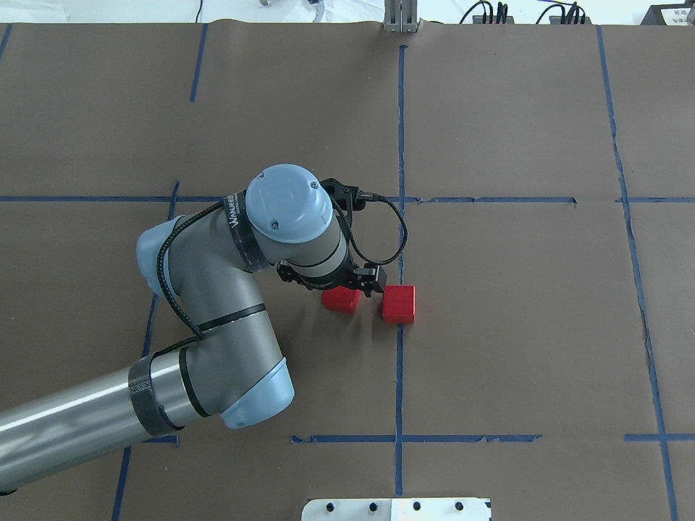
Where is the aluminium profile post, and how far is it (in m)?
(400, 17), 0.992 m
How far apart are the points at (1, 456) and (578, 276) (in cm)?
77.4
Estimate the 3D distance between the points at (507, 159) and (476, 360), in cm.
37.6
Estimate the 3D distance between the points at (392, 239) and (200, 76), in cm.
51.0
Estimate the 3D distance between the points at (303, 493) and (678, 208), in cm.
77.7
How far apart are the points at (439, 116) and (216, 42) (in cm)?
47.5
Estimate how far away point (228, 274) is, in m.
0.500
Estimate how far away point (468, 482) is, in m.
0.735
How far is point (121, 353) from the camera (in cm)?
79.5
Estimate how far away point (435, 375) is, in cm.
78.9
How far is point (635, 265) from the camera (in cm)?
85.7
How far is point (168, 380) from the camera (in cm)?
48.4
